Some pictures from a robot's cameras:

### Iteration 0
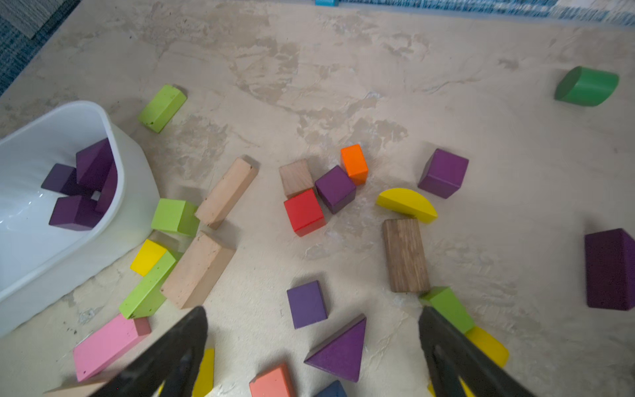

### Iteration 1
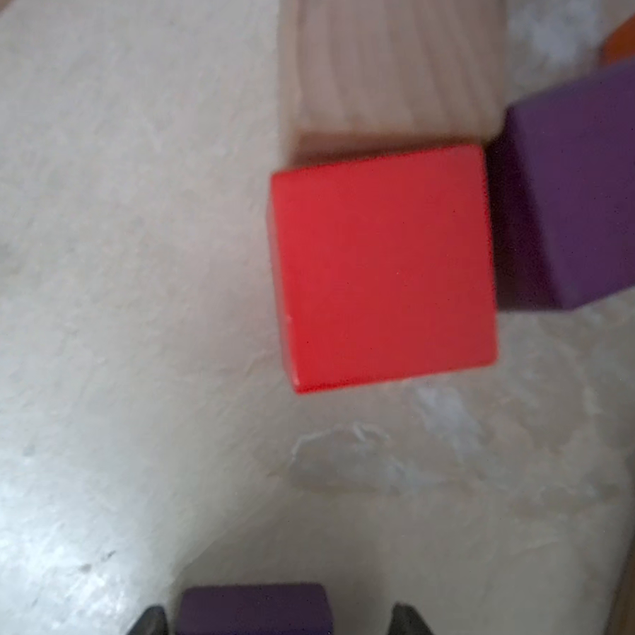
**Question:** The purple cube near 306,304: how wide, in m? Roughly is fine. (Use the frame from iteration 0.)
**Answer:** 0.03 m

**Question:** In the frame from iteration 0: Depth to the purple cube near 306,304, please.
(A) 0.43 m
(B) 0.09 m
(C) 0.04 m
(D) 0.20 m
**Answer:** D

